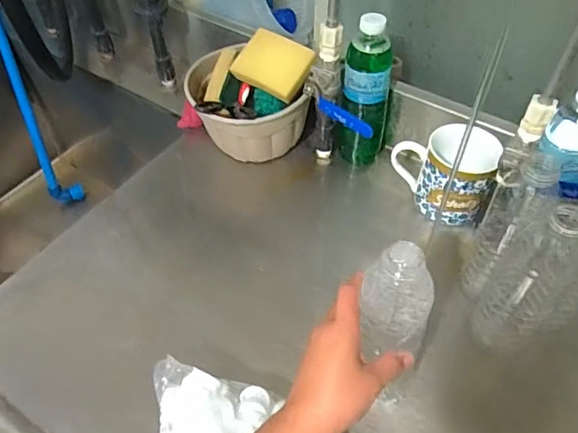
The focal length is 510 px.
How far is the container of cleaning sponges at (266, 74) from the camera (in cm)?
72.6
